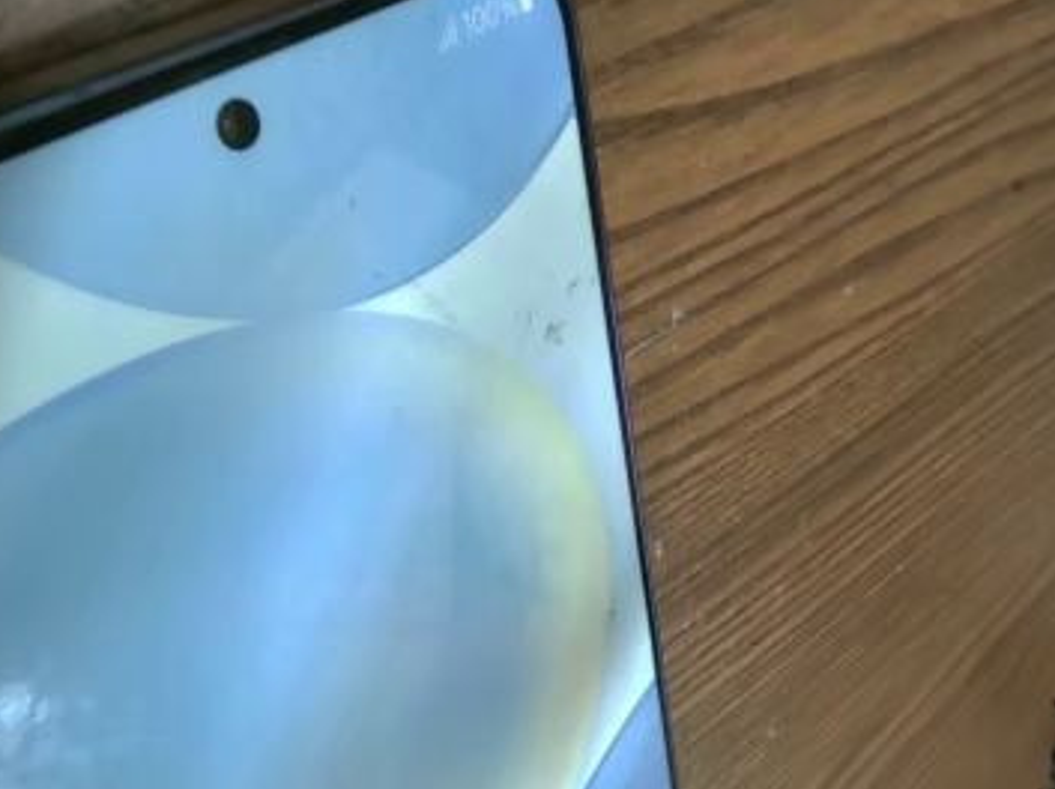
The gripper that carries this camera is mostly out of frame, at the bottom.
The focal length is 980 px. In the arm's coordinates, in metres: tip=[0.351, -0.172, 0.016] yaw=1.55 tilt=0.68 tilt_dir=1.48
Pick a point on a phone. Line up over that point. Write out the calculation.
Phone: at (144, 518)
Where the gripper would land: (483, 652)
Gap right in the image ≈ -0.031 m
Gap up in the image ≈ 0.031 m
Image right, in the arm's axes = (cos(yaw), sin(yaw)) = (cos(1.55), sin(1.55)) = (0.021, 1.000)
Image up, in the arm's axes = (-sin(yaw), cos(yaw)) = (-1.000, 0.021)
Move = gap right * image right + gap up * image up = -0.031 * (0.021, 1.000) + 0.031 * (-1.000, 0.021) = (-0.032, -0.030) m
Goal = tip + move = (0.351, -0.172) + (-0.032, -0.030) = (0.319, -0.202) m
Length of the move = sqrt((-0.032)^2 + (-0.030)^2) = 0.044 m
Lined up to begin with (within 0.02 m)? 0.044 >= 0.02, so no
